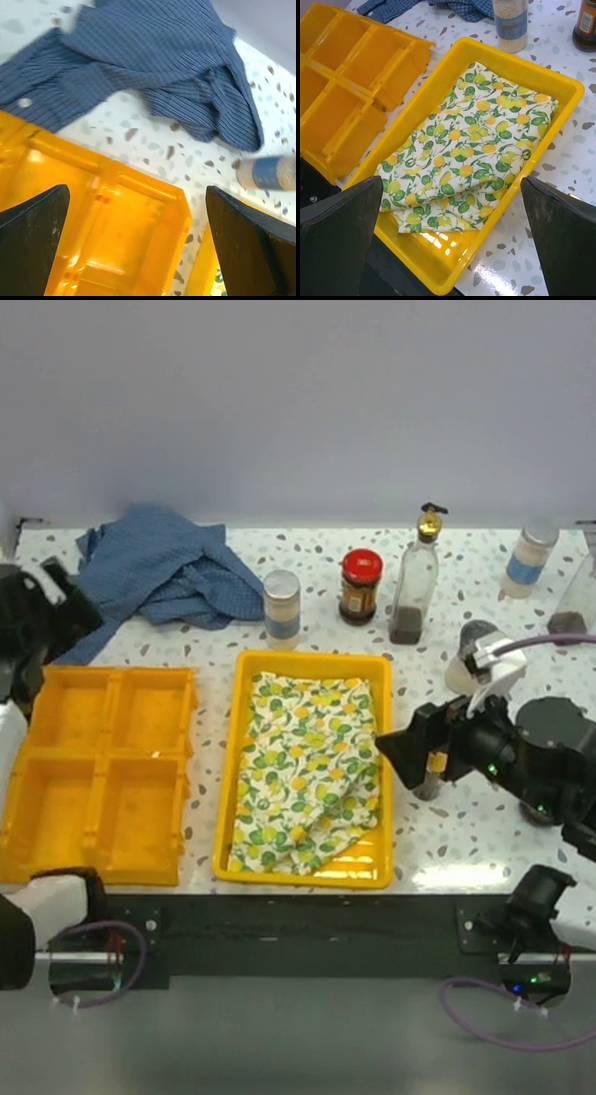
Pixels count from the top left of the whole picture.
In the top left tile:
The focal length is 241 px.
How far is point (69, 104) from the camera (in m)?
0.35
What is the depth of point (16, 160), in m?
0.27
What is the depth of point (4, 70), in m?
0.32
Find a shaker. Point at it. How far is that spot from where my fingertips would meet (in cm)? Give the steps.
Where the fingertips would meet: pixel (136, 189), depth ~ 14.8 cm
Shaker: pixel (288, 173), depth ~ 34.7 cm
Ahead = object depth - fingertip depth = 34.7 - 14.8 = 19.9 cm
Right of the fingertips ~ 20.9 cm
Down from the fingertips ~ 1.0 cm
Straight-line distance = sqrt(ahead**2 + right**2 + down**2) = sqrt(19.9**2 + 20.9**2 + 1.0**2) = 28.9 cm
